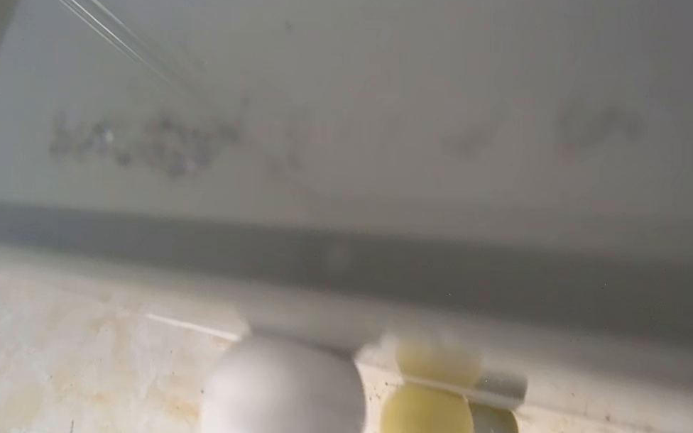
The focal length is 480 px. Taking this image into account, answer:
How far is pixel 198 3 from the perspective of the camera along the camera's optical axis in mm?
77

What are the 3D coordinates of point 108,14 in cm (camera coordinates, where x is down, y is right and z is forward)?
(-2.9, -3.7, 8.4)

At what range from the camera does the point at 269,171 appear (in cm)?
6.8

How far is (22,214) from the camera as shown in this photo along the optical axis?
0.258 feet

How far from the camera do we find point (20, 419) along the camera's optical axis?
0.42 meters

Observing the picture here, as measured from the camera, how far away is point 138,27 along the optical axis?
7.9 centimetres

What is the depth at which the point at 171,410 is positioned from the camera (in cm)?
33.3

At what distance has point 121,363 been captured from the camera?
1.231 ft

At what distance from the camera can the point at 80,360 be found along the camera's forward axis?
0.40 meters

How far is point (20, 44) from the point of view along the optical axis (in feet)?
0.32
